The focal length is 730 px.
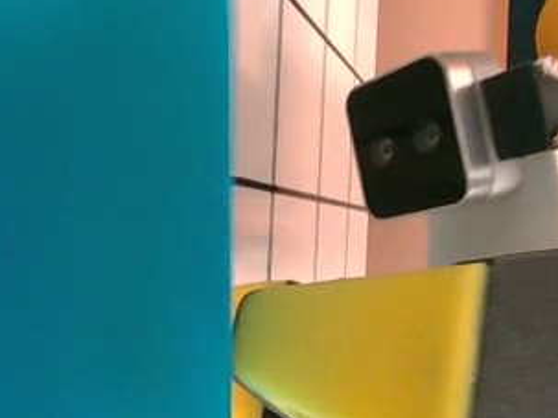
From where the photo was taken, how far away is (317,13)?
44.3 centimetres

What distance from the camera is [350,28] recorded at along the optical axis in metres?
0.55

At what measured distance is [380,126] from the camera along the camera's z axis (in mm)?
220

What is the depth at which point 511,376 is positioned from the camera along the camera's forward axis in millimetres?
116

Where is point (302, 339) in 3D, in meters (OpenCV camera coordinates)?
(0.004, 0.022, 0.120)

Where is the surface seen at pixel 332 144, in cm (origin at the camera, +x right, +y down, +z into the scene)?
(3.5, -4.3, 49.7)

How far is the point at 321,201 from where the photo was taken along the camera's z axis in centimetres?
47.3

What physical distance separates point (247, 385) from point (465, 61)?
121 mm

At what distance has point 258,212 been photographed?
0.35 metres

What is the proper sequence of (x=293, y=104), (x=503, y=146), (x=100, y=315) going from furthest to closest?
1. (x=293, y=104)
2. (x=503, y=146)
3. (x=100, y=315)

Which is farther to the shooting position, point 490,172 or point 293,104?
point 293,104

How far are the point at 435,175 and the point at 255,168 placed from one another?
0.471ft

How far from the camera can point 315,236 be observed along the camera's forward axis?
1.508 feet

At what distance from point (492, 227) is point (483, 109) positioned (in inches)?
1.29

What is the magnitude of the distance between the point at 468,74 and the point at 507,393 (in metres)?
0.11

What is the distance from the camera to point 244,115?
0.32 metres

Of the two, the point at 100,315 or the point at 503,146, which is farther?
the point at 503,146

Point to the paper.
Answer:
[19,255]
